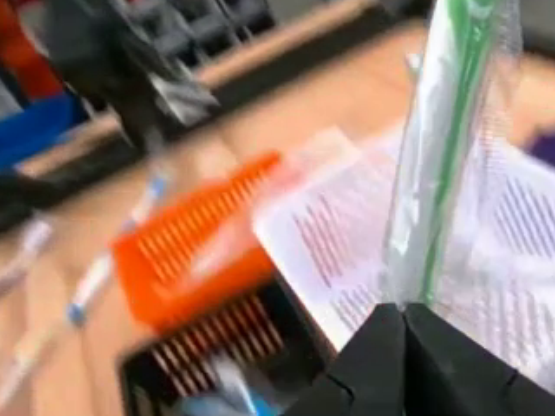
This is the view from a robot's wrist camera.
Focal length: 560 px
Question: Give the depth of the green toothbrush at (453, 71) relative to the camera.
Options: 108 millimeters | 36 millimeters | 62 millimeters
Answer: 108 millimeters

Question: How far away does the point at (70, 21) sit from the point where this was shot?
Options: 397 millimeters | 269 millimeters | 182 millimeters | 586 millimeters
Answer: 586 millimeters

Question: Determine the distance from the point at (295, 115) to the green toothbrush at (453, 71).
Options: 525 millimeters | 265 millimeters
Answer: 525 millimeters

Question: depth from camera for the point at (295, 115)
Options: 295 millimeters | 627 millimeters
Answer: 627 millimeters

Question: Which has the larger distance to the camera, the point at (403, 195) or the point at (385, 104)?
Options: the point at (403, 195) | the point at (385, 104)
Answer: the point at (385, 104)

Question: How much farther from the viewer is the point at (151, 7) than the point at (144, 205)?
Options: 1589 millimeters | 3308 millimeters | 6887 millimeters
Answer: 1589 millimeters

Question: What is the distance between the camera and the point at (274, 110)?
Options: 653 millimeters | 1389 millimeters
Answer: 653 millimeters

